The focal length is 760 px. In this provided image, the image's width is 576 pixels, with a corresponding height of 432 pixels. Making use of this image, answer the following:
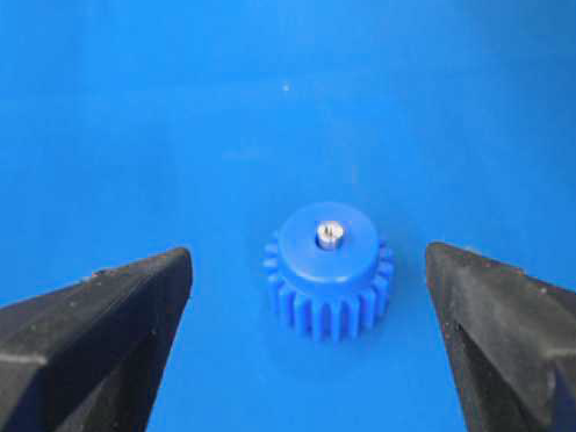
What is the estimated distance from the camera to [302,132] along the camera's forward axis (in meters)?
0.467

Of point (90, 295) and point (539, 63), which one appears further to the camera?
point (539, 63)

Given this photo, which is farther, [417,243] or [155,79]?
[155,79]

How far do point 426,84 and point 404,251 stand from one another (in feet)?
0.448

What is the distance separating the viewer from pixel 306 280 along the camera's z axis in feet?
1.144

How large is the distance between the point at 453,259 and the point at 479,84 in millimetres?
376

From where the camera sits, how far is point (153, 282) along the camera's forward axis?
0.427 feet

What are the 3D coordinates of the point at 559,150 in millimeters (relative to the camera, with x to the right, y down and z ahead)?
(162, -39, 448)

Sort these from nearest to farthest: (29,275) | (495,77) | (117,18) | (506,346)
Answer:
(506,346) → (29,275) → (495,77) → (117,18)

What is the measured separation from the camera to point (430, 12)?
0.538 metres

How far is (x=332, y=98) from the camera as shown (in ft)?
1.592

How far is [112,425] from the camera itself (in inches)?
4.93

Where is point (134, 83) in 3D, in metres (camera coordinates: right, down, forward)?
(-0.101, -0.088, 0.502)

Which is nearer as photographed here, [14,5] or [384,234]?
[384,234]

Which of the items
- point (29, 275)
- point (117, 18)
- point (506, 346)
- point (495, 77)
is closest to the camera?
point (506, 346)

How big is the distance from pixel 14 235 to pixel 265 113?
0.167 m

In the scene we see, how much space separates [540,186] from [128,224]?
236mm

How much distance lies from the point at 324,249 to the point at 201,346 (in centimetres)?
8.0

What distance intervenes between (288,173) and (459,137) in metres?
0.107

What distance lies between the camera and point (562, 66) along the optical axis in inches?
19.47

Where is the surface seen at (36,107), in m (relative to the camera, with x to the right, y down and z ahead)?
(-0.161, -0.070, 0.490)

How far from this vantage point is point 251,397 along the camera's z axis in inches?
13.99

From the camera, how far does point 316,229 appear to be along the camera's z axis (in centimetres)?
36.4
